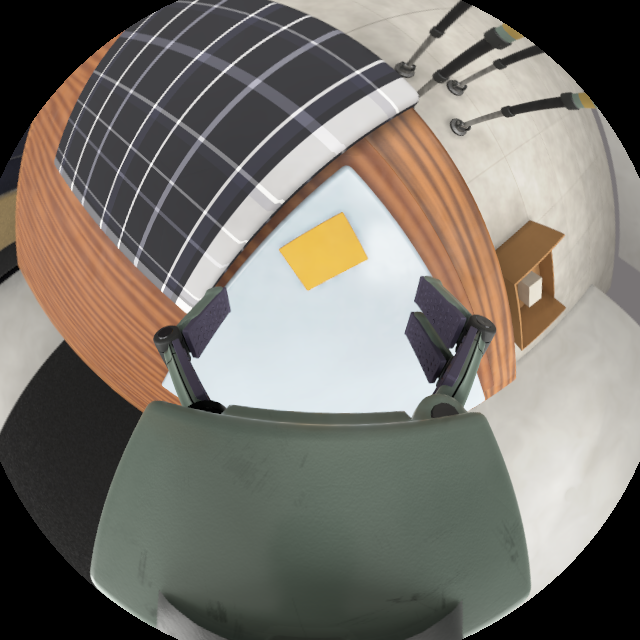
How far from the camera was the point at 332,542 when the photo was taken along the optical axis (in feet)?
0.06

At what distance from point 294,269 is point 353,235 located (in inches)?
2.95

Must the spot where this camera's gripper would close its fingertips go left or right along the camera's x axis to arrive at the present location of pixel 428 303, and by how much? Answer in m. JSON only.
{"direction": "right", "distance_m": 0.061}

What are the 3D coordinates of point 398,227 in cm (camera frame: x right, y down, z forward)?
(8.5, -10.0, 20.3)

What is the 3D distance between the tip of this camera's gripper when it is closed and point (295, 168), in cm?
13.5

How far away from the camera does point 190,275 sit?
8.70 inches

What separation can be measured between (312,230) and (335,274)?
0.06 metres

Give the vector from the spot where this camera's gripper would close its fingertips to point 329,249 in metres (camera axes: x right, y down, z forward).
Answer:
(0.010, -0.064, 0.087)

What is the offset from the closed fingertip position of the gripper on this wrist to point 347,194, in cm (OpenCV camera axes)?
(2.7, -11.5, 5.5)

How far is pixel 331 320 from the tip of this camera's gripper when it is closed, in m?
0.14

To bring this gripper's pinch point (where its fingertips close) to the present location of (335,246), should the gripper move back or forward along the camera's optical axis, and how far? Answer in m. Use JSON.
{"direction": "forward", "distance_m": 0.085}

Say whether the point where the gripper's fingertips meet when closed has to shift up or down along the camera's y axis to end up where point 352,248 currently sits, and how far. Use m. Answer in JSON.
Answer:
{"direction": "up", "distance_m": 0.065}

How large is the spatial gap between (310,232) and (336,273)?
5.5 centimetres

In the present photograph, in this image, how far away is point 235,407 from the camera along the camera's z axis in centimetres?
4.4

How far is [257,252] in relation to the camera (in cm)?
22.2

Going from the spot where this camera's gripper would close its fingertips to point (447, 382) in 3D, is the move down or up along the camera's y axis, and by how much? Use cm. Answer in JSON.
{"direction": "down", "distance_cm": 3.0}

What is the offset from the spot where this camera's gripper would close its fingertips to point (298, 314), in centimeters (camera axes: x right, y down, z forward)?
(-2.8, 0.5, 13.7)

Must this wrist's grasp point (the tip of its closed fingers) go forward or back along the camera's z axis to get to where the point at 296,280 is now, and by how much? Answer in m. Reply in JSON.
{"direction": "forward", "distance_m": 0.111}

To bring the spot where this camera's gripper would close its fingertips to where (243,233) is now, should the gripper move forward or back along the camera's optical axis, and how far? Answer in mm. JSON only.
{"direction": "forward", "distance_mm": 67}

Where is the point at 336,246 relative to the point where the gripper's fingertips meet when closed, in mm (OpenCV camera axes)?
(17, -67, 85)
